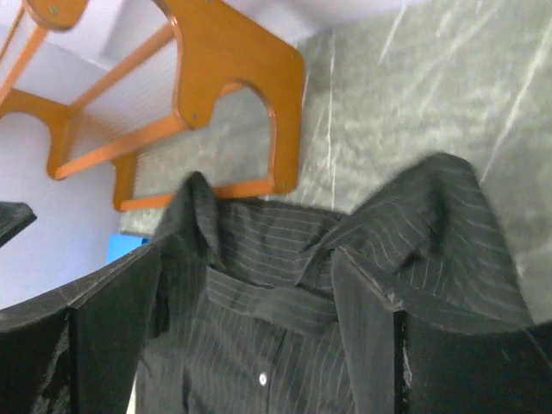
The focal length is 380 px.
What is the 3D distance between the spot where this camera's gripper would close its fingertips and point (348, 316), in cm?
4.7

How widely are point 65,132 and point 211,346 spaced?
504 millimetres

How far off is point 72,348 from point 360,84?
0.407m

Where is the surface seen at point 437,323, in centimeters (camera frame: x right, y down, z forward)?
(3.0, 2.1, 7.0)

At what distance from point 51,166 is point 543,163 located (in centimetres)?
75.3

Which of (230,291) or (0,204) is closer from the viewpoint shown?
(0,204)

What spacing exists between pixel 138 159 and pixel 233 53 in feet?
1.598

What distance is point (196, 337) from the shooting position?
55.5 centimetres

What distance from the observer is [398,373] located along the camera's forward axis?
0.081 metres

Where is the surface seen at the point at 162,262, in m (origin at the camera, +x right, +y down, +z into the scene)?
(-0.174, 0.085, 0.564)

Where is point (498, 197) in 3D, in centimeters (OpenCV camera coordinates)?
(17.9, -0.8, 30.7)

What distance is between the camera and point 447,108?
0.349 metres

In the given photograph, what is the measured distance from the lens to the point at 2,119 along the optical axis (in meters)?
0.667

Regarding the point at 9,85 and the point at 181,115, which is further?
the point at 9,85

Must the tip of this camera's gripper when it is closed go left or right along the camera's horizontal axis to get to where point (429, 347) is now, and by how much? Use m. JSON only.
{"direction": "right", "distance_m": 0.039}

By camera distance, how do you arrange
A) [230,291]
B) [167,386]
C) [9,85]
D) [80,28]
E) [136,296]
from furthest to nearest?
1. [80,28]
2. [167,386]
3. [230,291]
4. [9,85]
5. [136,296]

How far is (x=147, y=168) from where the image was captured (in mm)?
769

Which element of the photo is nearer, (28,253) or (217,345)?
(217,345)

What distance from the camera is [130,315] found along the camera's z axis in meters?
0.115

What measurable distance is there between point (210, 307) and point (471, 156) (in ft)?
1.280

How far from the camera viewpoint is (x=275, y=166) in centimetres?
44.5

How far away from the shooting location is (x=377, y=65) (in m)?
0.412

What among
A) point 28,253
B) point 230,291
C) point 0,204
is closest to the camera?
point 0,204

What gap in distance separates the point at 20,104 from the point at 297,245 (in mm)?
586

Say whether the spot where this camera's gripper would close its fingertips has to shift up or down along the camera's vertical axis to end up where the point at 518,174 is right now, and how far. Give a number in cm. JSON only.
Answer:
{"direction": "up", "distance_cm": 4.3}

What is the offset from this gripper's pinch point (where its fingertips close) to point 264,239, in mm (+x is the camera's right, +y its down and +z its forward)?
(-4, 24, 342)

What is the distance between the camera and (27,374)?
0.064m
